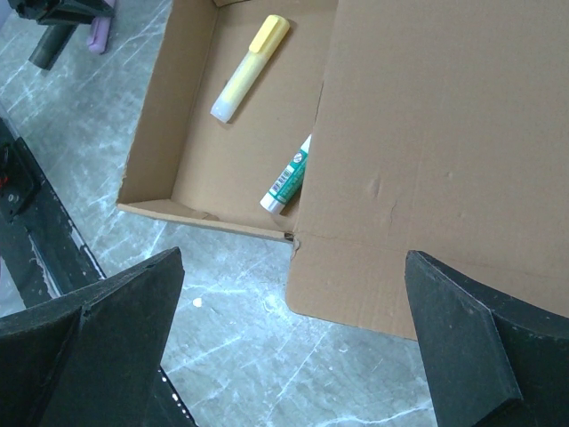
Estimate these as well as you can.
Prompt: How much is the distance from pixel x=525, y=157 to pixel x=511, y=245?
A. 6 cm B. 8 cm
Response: A.

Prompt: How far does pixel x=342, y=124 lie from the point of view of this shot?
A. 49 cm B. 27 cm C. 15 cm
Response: B.

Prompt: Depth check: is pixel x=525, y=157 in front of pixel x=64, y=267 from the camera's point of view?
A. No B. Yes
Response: B.

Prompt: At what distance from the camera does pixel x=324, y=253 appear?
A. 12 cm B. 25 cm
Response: B.

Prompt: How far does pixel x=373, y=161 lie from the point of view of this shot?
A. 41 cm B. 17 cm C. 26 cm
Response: C.

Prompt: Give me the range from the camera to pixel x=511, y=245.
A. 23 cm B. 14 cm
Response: A.

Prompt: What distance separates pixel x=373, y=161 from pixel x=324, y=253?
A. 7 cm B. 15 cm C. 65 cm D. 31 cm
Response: A.

